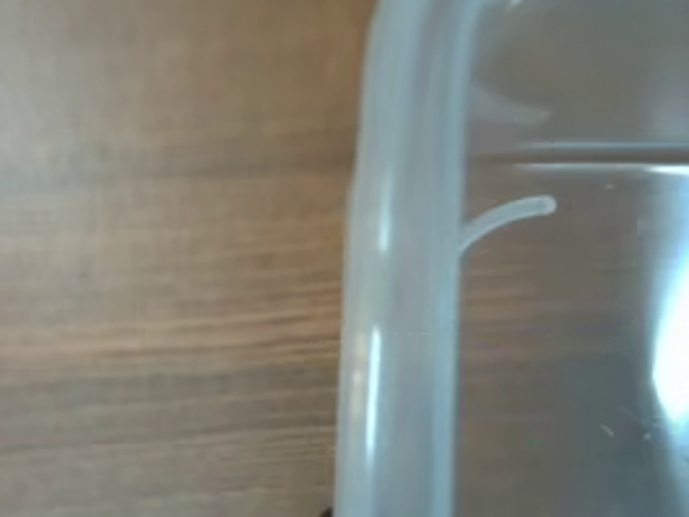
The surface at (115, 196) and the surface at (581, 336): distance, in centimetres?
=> Estimated: 12.2 centimetres.
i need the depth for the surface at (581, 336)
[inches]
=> About 8.1 inches from the camera.
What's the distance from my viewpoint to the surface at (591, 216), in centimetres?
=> Maybe 20.1 centimetres.
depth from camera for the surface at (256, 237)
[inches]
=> I'd estimate 8.6 inches.
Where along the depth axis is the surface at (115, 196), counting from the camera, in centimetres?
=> It's 21.8 centimetres away.
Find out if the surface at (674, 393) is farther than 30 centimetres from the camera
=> No
